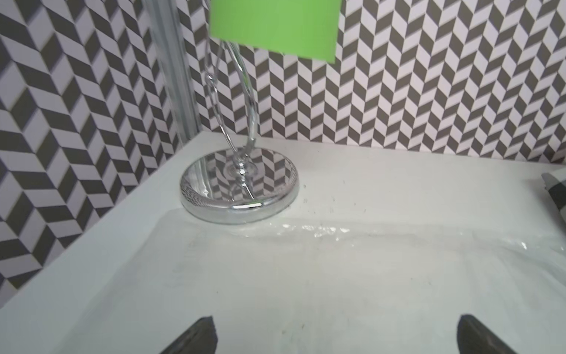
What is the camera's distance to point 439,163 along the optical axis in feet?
1.365

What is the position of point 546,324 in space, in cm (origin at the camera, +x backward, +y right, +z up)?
(-20.1, 23.2, -12.1)

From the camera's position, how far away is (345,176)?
38.6 centimetres

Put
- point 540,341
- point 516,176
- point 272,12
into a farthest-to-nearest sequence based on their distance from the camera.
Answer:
point 516,176, point 540,341, point 272,12

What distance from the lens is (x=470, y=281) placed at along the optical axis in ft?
0.778

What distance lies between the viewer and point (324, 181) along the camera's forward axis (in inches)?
14.84

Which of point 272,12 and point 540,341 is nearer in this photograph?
point 272,12

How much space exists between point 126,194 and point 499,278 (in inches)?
18.89

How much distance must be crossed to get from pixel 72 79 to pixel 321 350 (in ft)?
1.201

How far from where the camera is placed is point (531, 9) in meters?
0.333

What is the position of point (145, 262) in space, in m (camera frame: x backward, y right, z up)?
(-0.270, -0.137, -0.080)

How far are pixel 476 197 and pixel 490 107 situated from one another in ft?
0.647

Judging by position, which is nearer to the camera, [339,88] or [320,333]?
[320,333]

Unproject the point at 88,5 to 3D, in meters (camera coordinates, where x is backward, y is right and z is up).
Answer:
(-0.301, -0.224, 0.187)

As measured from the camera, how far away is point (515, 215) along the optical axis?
310mm

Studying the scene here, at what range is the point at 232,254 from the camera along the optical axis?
0.275 m

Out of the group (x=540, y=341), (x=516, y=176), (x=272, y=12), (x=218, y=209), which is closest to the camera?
(x=272, y=12)

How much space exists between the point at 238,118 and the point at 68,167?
0.257 metres

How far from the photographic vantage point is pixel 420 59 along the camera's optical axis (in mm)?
394

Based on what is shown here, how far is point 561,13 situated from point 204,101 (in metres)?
0.598

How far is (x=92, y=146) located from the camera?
33.1 centimetres

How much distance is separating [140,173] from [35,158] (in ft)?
0.471
